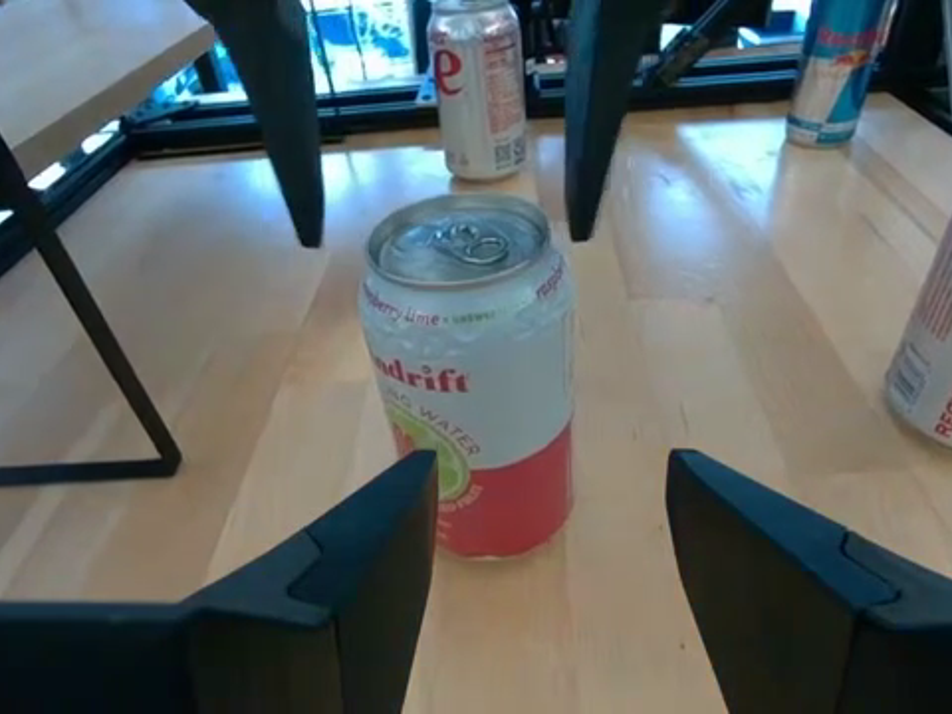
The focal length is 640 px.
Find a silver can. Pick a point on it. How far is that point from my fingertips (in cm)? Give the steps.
Where the fingertips would meet: at (549, 476), depth ≈ 11.0 cm
Silver can: at (473, 28), depth ≈ 42.8 cm
Forward = object depth - fingertip depth = 42.8 - 11.0 = 31.8 cm
Right of the fingertips ≈ -2.1 cm
Down from the fingertips ≈ -24.4 cm
Distance = sqrt(forward^2 + right^2 + down^2) = sqrt(31.8^2 + (-2.1)^2 + (-24.4)^2) = 40.1 cm
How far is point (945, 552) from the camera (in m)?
0.23
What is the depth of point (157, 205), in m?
0.52
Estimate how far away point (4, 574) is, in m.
0.25
